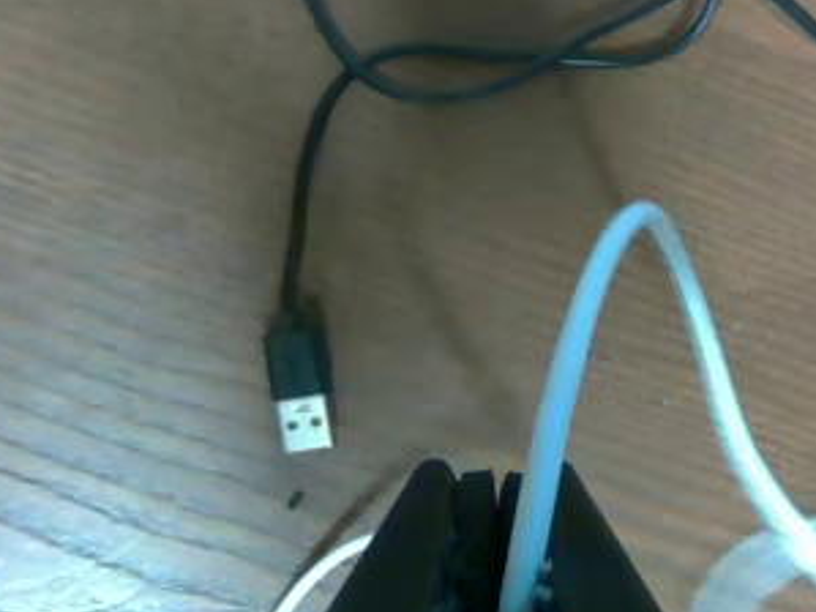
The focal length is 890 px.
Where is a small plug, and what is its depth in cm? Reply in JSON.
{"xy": [298, 351], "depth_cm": 20.8}
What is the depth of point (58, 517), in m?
0.197
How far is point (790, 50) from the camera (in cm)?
26.2
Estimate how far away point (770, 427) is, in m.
0.241
